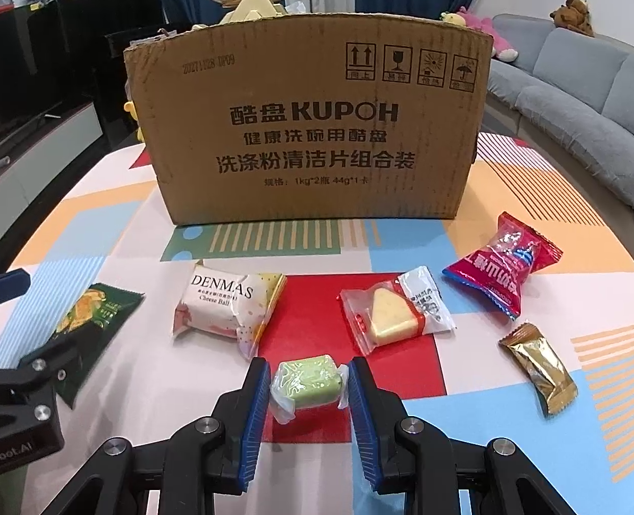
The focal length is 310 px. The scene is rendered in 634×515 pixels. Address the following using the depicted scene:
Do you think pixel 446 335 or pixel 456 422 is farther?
pixel 446 335

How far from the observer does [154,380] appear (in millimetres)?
146

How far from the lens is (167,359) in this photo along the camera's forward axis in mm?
156

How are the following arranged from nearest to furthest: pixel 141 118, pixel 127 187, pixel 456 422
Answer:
1. pixel 456 422
2. pixel 141 118
3. pixel 127 187

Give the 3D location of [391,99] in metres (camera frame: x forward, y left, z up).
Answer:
(0.171, -0.045, 0.097)

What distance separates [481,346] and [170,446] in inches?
6.34

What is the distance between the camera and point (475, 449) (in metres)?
0.064

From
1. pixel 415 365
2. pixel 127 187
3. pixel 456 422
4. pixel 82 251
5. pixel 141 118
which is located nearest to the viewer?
pixel 456 422

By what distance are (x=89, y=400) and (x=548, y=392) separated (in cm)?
25.5

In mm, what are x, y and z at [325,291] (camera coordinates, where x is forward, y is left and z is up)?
(189, -5, -21)

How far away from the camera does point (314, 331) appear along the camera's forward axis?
0.555ft

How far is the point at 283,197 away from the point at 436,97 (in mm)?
127

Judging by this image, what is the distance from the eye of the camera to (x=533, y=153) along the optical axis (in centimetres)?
36.6

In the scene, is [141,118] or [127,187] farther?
[127,187]

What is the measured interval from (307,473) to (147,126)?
22.3cm

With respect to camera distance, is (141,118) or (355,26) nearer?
(355,26)

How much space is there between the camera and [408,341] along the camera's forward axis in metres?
0.161

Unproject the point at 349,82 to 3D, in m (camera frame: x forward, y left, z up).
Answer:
(0.164, -0.020, 0.103)

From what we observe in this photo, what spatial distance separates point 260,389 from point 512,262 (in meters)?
0.159

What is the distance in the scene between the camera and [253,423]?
75 mm

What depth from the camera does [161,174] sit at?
205mm

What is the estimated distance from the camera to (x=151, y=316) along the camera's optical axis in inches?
7.01

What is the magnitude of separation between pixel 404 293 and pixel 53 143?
1552 millimetres
